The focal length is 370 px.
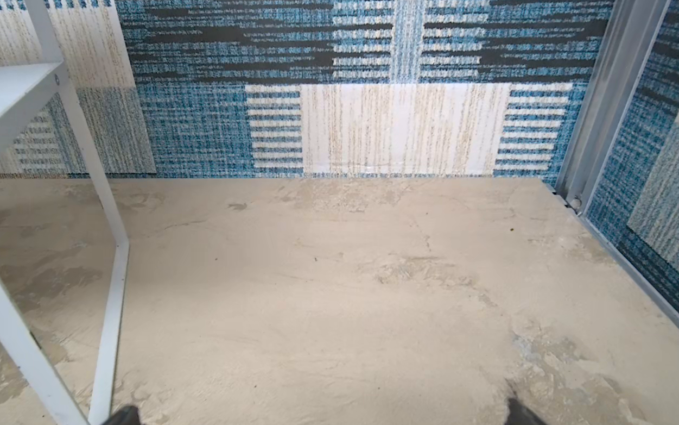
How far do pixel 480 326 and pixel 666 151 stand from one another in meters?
0.269

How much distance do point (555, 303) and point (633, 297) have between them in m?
0.066

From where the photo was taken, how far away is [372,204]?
428 mm

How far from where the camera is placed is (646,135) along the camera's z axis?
0.400 metres

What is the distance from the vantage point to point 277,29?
0.429 m

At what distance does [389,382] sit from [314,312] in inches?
3.09

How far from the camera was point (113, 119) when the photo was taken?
48.0cm

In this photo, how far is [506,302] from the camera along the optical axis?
0.303 metres

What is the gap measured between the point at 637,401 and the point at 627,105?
0.321 meters

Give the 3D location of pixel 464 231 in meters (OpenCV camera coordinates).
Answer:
(0.127, 0.019, 0.384)

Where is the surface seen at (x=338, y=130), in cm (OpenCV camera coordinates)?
(-0.3, -10.0, 48.3)

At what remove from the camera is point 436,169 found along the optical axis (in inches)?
19.73

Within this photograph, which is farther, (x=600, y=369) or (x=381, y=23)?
(x=381, y=23)

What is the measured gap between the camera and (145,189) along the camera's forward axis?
0.454 metres

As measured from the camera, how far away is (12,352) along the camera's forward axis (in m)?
0.151

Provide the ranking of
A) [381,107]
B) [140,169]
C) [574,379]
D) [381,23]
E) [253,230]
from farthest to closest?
[140,169], [381,107], [381,23], [253,230], [574,379]

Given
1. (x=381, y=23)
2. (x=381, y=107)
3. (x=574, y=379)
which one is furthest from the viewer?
(x=381, y=107)

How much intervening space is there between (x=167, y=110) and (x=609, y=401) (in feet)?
1.699

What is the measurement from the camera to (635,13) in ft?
1.275

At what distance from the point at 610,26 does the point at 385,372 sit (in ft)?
1.391

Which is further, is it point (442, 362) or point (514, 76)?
point (514, 76)

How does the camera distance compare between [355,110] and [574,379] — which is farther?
[355,110]

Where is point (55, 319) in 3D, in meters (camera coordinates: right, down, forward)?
(-0.226, 0.079, 0.280)
